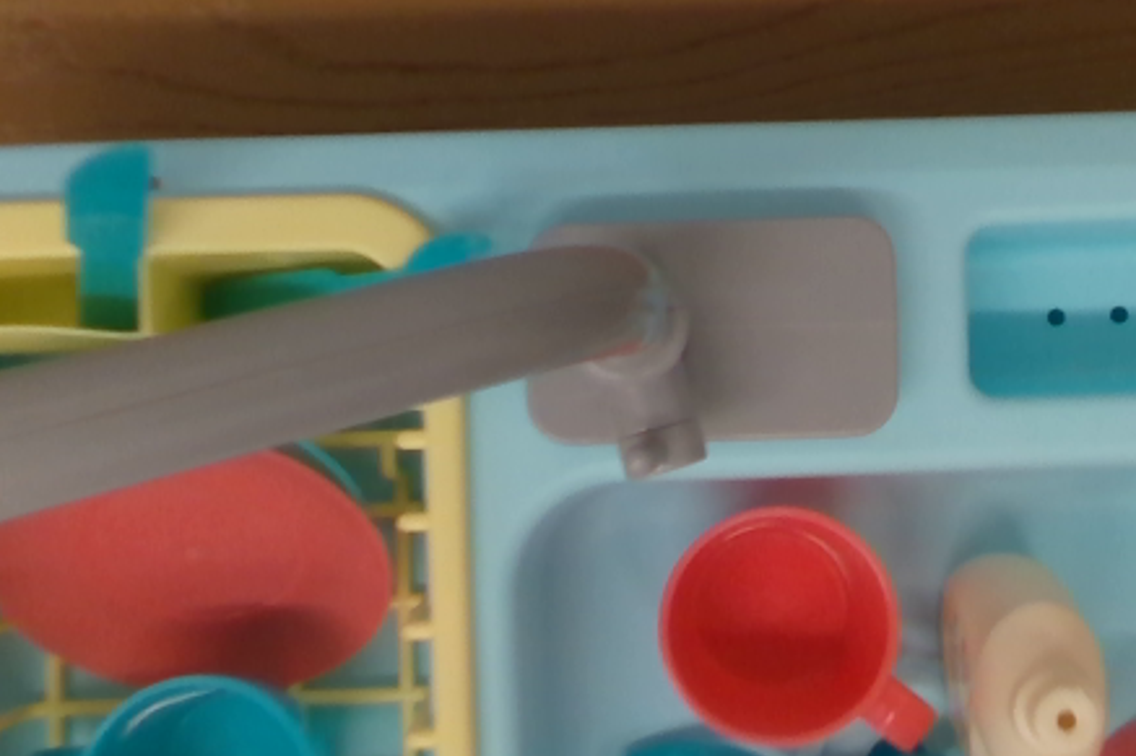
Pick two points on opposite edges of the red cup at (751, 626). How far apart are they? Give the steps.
Real size ≈ 5.8 cm
Opposite edges: (658, 625), (897, 629)
Size in the image = √((897 − 658)² + (629 − 625)²) = 239 px
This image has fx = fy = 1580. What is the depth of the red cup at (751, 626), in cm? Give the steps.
Distance from the camera = focal length × real size ÷ size in the image = 1580 × 5.8 ÷ 239 = 38.3 cm
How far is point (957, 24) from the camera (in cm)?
46.6
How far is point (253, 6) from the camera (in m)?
0.47
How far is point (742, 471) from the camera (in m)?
0.37
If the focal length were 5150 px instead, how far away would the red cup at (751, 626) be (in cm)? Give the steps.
Distance from the camera = focal length × real size ÷ size in the image = 5150 × 5.8 ÷ 239 = 125.0 cm
